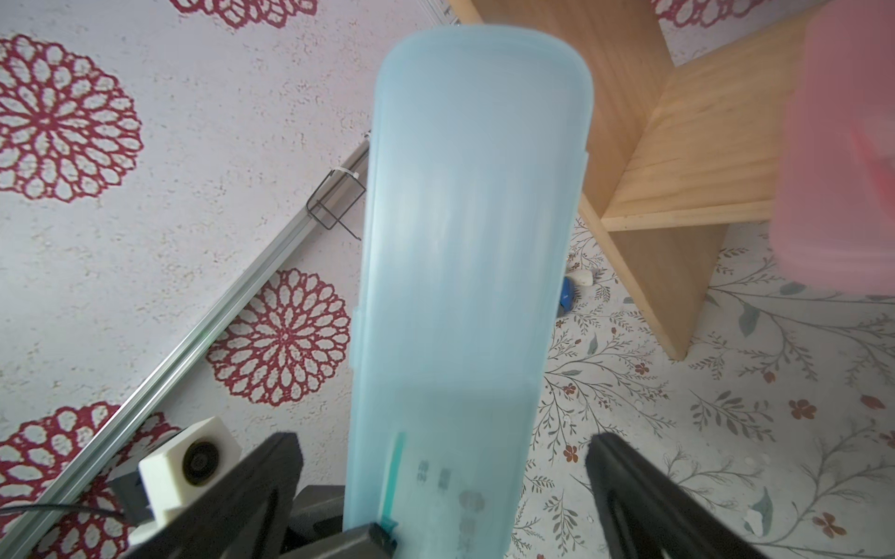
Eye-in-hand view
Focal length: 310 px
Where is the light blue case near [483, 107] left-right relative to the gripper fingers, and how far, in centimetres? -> right: 1.2 centimeters
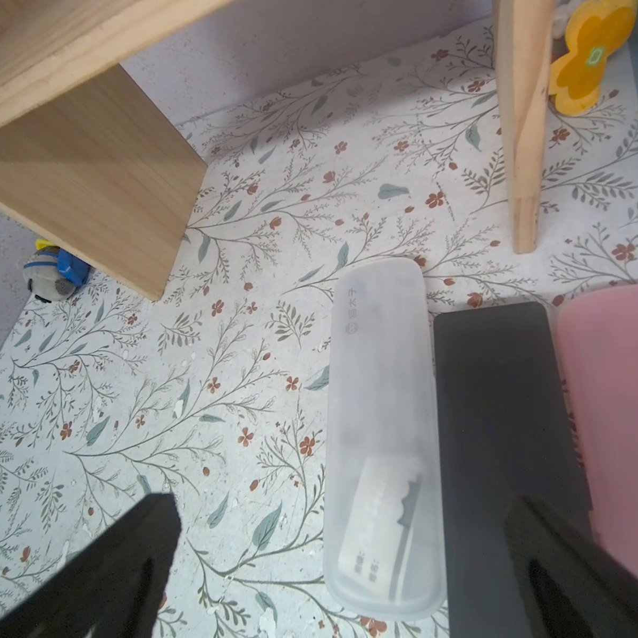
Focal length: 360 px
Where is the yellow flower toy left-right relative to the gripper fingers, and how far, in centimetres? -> right: 18.3 centimeters
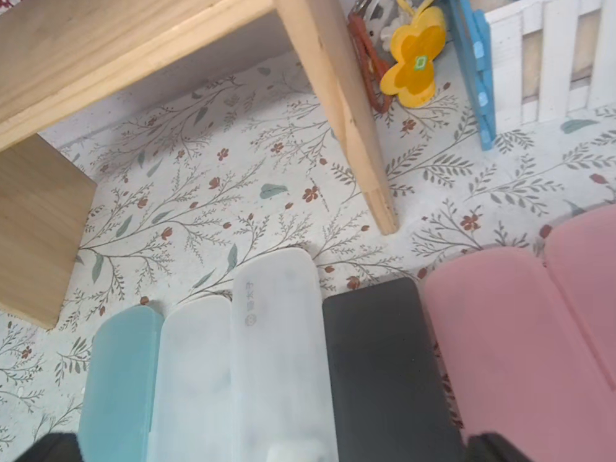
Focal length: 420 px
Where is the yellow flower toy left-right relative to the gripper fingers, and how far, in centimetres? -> right: 12.5 centimeters
